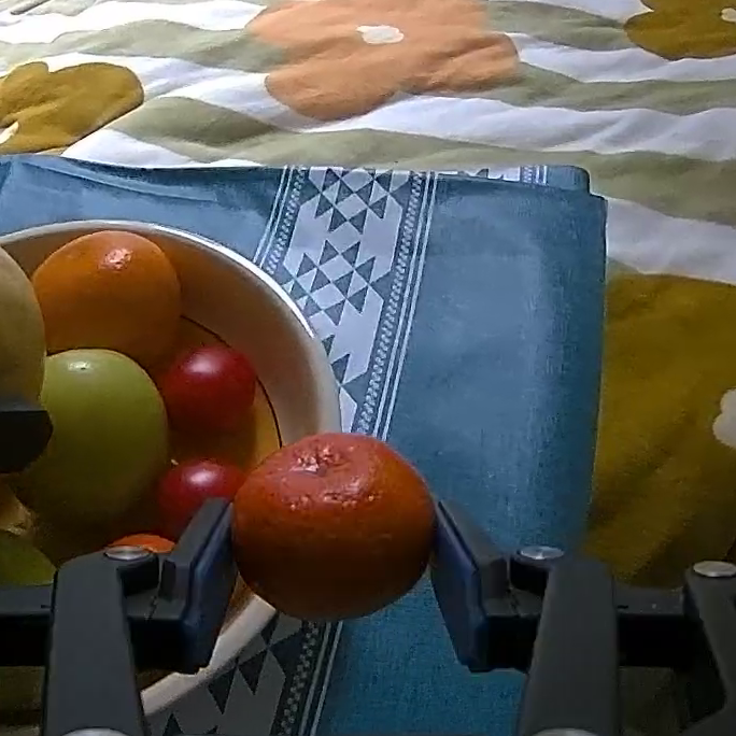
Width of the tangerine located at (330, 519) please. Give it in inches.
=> Around 1.3 in.
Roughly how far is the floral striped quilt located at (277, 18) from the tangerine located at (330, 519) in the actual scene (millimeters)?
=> Around 816 mm.
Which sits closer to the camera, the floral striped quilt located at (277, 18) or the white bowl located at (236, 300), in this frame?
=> The white bowl.
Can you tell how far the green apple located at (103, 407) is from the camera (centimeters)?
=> Around 22.5 cm.
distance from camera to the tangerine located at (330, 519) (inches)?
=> Around 4.9 in.
